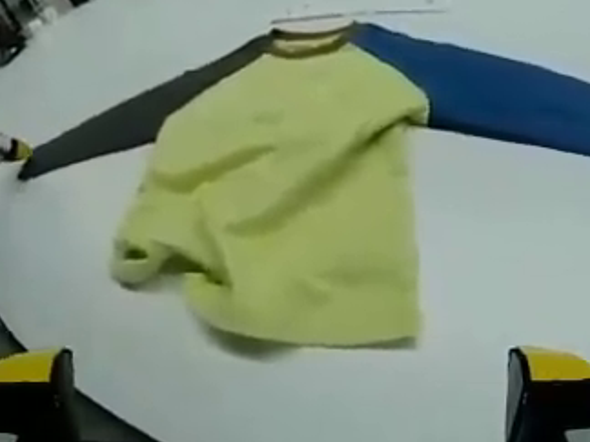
the garment at (292,195) distance from lens - 321 millimeters
depth reading for the thin pale strip at (352,11) - 511 millimeters
the white table at (587,295) z distance from camera - 209 millimeters
the point at (516,357) camera distance - 91 millimeters
sensor-to-blue sleeve at (541,106) distance - 308 millimeters
the point at (521,4) or the point at (499,226) in front - the point at (499,226)
